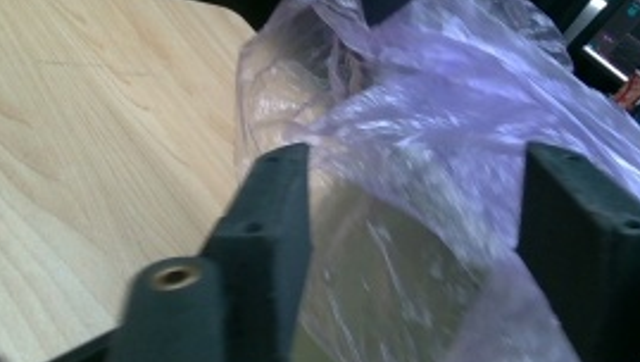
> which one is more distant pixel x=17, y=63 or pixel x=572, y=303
Pixel x=17, y=63.
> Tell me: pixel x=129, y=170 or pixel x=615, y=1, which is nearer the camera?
Pixel x=129, y=170.
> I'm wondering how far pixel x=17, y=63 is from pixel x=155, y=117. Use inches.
Approximately 4.0 inches.
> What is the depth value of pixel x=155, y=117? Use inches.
Approximately 16.9 inches.
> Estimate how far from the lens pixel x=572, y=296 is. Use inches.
Approximately 3.1 inches.
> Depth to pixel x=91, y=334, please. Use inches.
Approximately 10.8 inches.
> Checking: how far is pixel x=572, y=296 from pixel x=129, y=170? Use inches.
Approximately 13.3 inches.
